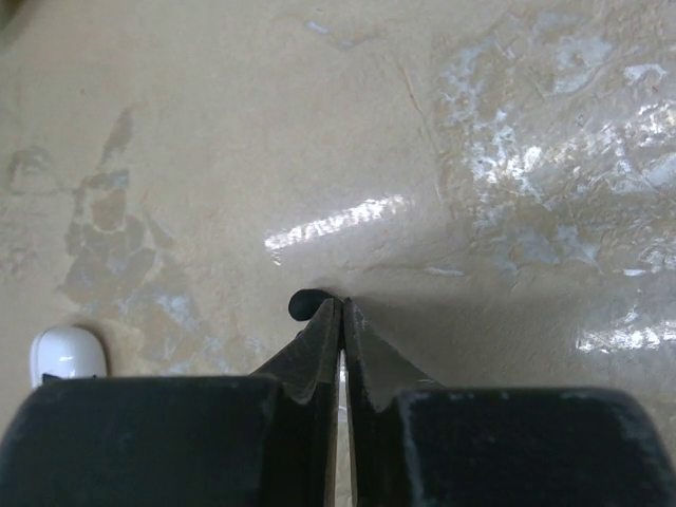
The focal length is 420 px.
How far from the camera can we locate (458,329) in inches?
5.50

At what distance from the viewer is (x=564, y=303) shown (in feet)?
0.41

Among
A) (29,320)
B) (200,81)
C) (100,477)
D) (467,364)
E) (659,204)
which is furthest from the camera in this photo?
(29,320)

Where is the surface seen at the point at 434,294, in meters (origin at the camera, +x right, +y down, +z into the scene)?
(0.030, 0.012, 0.142)

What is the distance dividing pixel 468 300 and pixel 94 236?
19.6cm

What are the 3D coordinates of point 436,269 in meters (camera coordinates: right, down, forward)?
(0.031, 0.003, 0.141)

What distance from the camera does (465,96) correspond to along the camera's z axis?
13.0cm

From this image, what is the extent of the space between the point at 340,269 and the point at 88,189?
6.11 inches

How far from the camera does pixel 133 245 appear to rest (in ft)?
0.68

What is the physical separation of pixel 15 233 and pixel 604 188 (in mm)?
313

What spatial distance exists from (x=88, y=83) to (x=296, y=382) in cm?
21.3

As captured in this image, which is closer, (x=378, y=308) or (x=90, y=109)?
(x=378, y=308)

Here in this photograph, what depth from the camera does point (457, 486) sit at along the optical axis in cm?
3.3

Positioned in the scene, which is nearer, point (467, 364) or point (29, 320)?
point (467, 364)

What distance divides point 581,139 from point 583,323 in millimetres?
54

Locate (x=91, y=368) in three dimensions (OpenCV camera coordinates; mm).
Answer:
(-133, 57, 215)

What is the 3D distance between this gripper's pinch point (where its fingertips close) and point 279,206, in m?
0.05

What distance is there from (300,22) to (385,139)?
5.6 cm

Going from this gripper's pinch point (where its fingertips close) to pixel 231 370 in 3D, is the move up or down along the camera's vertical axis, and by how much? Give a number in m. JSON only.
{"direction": "down", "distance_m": 0.032}

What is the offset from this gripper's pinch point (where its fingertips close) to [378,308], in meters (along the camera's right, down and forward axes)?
(0.013, 0.000, 0.002)

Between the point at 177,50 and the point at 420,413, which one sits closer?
the point at 420,413

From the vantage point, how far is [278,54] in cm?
15.9

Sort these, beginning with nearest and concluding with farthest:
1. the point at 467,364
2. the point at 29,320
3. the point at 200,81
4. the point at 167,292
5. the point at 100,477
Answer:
1. the point at 100,477
2. the point at 467,364
3. the point at 200,81
4. the point at 167,292
5. the point at 29,320

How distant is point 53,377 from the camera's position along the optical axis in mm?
211

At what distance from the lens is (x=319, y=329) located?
112mm

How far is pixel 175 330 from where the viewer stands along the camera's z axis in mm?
201

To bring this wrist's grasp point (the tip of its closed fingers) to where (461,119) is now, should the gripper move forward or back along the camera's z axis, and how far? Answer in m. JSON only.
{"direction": "back", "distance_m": 0.018}
